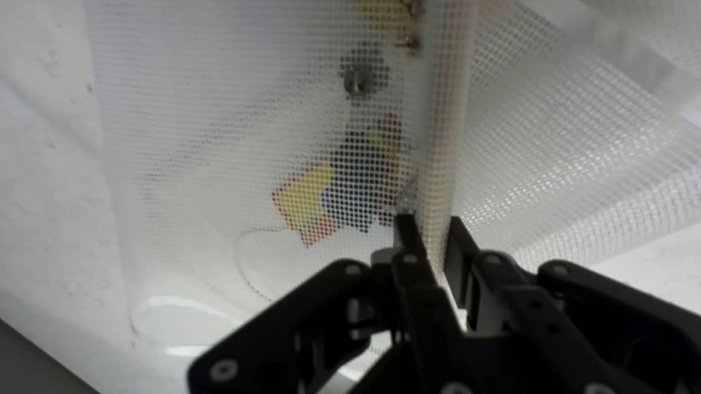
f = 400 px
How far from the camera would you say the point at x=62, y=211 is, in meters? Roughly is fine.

I'd estimate 0.33 m.

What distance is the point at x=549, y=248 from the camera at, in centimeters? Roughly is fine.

It's roughly 20 cm from the lens.

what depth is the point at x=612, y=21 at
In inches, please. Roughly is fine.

I'd say 6 in.

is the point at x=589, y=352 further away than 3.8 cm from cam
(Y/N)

Y.

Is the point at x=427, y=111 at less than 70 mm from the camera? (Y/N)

N.

